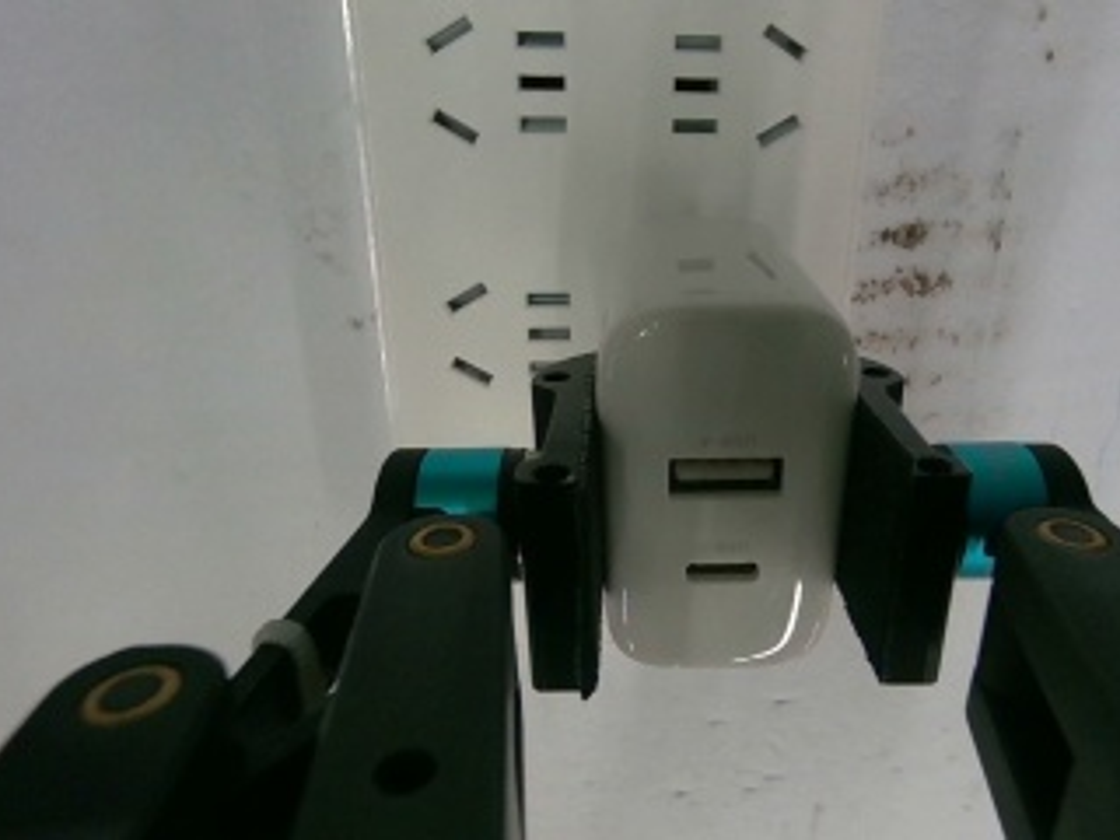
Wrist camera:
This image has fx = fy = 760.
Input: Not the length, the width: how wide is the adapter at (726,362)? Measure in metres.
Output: 0.030 m.
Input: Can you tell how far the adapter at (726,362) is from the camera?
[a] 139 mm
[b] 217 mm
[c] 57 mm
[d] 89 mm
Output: d
